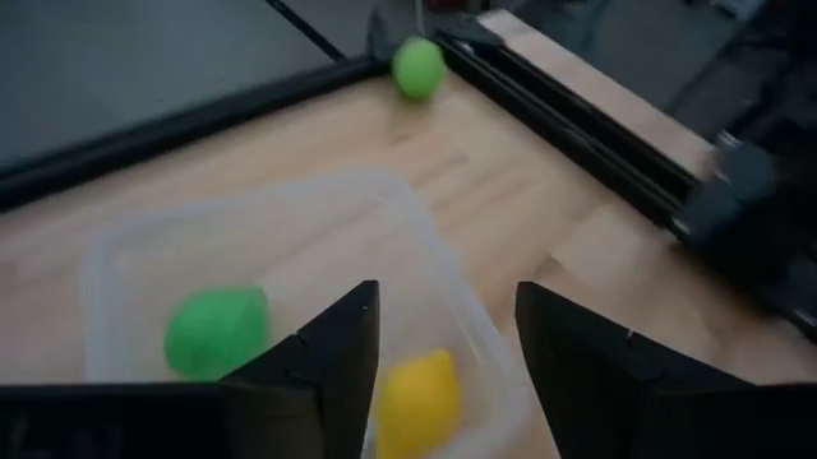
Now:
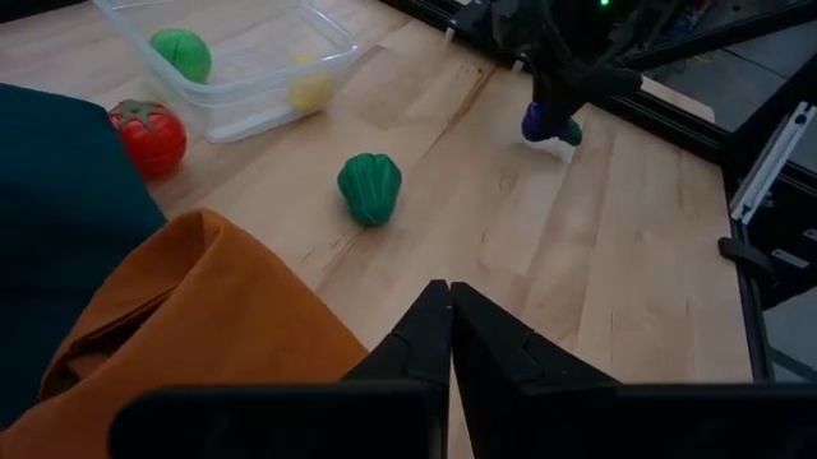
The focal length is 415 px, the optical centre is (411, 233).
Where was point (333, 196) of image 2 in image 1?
out of view
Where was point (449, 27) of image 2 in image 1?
[669, 229]
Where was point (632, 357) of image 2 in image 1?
out of view
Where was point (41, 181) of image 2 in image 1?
out of view
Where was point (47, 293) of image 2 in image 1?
out of view
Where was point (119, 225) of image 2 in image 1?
out of view
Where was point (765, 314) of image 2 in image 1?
out of view
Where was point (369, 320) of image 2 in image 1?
out of view
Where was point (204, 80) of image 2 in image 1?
hidden
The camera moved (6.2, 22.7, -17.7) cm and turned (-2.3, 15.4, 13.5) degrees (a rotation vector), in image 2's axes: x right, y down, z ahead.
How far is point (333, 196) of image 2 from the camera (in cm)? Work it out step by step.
In image 1: out of view, so can't triangulate
Depth by eye ≈ 33.9 cm
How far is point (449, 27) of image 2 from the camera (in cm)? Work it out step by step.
In image 1: (669, 229)
Lens distortion: small
With the camera's turn undone = (669, 229) rotated by (2.3, -15.4, -13.5) degrees = (526, 172)
Parallax in y = 172 − 27 = 145 px
Pixels from centre = 172 − 233 = -61 px
Depth = (focal length × move down − pixels from centre × move ahead) / parallax = (415 × 22.7 − (-61) × (-17.7)) / 145 = (9420.5 − 1079.7) / 145 = 8340.8 / 145 = 57.5 cm
